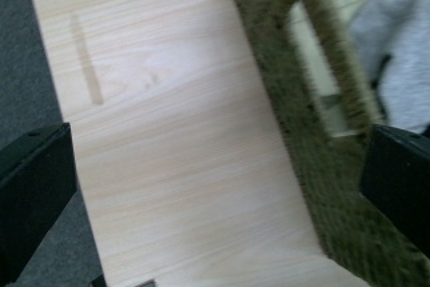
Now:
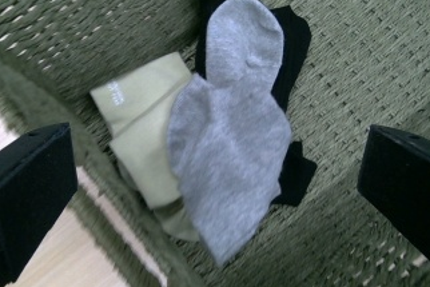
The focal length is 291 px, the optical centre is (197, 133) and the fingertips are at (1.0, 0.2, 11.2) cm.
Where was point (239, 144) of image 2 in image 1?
out of view
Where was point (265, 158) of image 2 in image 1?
out of view
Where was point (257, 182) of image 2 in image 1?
out of view
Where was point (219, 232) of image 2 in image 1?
[401, 110]
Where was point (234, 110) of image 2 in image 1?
out of view
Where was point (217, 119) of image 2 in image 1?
[420, 19]
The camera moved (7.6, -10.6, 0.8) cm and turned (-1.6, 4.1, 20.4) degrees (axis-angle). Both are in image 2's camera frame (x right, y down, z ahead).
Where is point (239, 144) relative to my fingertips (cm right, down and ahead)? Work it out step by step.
Match in image 1: out of view, so can't triangulate
Estimated depth ≈ 16.2 cm
Right of the camera = (x - centre x) * depth / focal length = (239 - 197) * 16.2 / 291 = 2.3 cm
Down from the camera = (y - centre y) * depth / focal length = (144 - 133) * 16.2 / 291 = 0.6 cm
From the fingertips = (right, down, depth) - fingertips = (2.3, 0.6, 16.2) - (1.0, 0.2, 11.2) = (1.3, 0.4, 5.0) cm
Between the fingers? no
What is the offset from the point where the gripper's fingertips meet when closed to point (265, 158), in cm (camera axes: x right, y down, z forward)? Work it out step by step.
Match in image 1: out of view, so can't triangulate
Estimated depth ≈ 15.8 cm
Right of the camera = (x - centre x) * depth / focal length = (265 - 197) * 15.8 / 291 = 3.7 cm
Down from the camera = (y - centre y) * depth / focal length = (158 - 133) * 15.8 / 291 = 1.4 cm
From the fingertips = (right, down, depth) - fingertips = (3.7, 1.4, 15.8) - (1.0, 0.2, 11.2) = (2.7, 1.2, 4.6) cm
Between the fingers? no
